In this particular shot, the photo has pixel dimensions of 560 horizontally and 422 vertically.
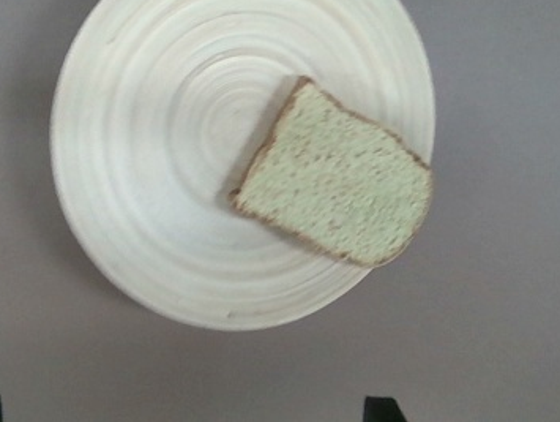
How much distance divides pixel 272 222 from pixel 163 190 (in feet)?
0.295

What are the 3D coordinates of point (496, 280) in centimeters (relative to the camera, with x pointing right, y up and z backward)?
(21.8, -7.0, -64.5)

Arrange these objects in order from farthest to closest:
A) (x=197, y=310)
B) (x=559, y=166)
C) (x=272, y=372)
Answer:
(x=559, y=166), (x=272, y=372), (x=197, y=310)

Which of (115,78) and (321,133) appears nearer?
(115,78)

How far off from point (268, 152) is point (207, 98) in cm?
6.4

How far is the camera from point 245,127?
0.489 meters

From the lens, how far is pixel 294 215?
0.492 m

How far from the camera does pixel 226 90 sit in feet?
1.558

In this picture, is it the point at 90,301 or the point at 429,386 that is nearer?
the point at 90,301

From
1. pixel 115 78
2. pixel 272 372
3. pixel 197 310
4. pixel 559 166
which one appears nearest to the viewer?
pixel 115 78

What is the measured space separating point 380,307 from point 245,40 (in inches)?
11.32

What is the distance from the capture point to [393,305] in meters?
0.606

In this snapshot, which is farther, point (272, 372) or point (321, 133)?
point (272, 372)

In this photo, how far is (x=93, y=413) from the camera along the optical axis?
50.9 centimetres

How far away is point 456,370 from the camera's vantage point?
655 millimetres

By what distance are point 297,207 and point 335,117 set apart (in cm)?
7.7

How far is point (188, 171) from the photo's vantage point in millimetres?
478

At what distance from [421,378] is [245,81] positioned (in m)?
0.359

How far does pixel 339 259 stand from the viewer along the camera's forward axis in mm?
505

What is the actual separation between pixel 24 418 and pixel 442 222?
0.414 meters

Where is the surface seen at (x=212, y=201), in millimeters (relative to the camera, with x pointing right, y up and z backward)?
(-55, 8, -490)

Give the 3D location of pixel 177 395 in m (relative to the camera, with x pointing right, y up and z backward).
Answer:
(-0.092, -0.164, -0.538)

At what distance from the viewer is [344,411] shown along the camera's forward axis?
614mm
